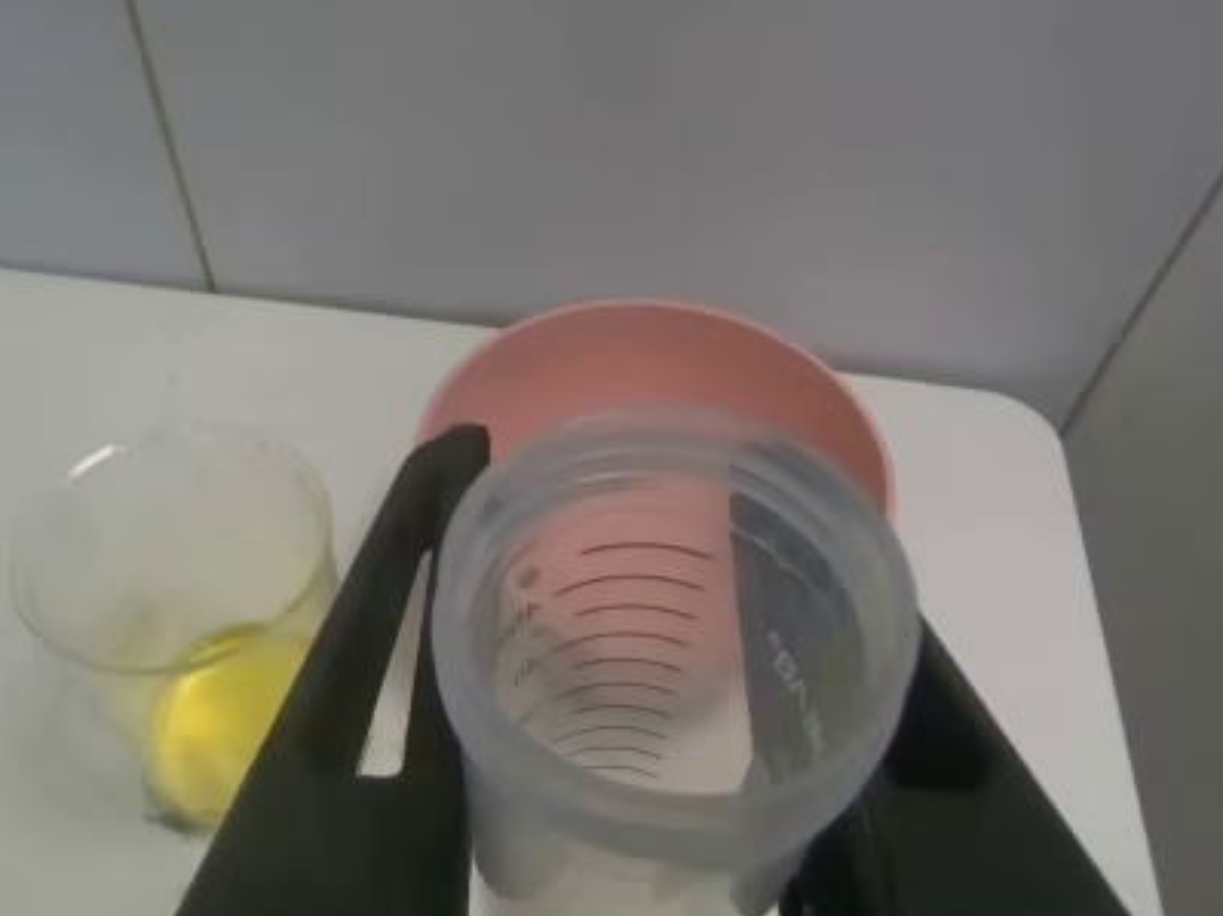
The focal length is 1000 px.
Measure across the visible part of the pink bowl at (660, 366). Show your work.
Actual size: about 13.7 cm
Edge pixels: (464, 361), (871, 422)
Size in pixels = sqrt((871 - 464)^2 + (422 - 361)^2) = 412 px
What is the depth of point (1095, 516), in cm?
48.6
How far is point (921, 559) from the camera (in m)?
0.387
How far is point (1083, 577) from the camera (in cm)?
38.4
